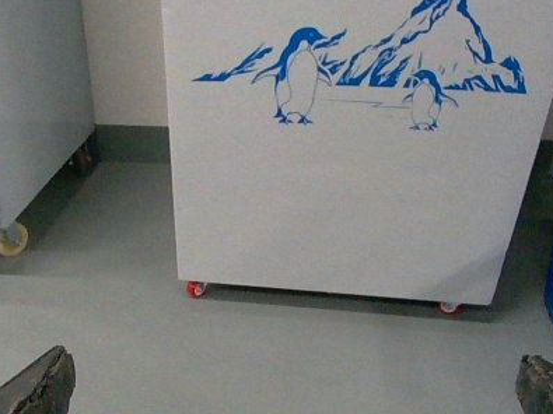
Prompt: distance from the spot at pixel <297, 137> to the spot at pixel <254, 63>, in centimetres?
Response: 11.5 cm

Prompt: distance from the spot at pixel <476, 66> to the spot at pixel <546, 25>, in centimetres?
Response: 8.6 cm

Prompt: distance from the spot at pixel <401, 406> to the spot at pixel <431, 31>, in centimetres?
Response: 48.8 cm

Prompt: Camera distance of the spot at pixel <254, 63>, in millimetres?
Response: 741 mm

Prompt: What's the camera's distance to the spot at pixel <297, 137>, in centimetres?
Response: 78.0 cm

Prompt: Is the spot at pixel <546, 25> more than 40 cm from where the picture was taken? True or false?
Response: true

